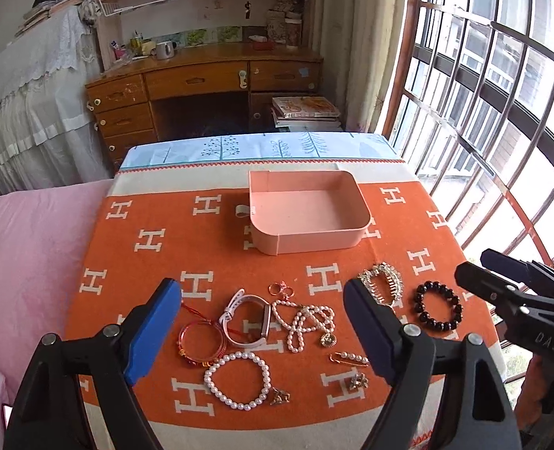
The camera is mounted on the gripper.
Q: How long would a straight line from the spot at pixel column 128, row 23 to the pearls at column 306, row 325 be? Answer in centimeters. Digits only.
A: 178.3
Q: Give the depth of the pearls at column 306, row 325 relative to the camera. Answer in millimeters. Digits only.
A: 282
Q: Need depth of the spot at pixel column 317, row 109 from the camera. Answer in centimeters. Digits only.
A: 88.1
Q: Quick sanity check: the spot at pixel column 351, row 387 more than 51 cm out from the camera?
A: no
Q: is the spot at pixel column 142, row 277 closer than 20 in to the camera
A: yes
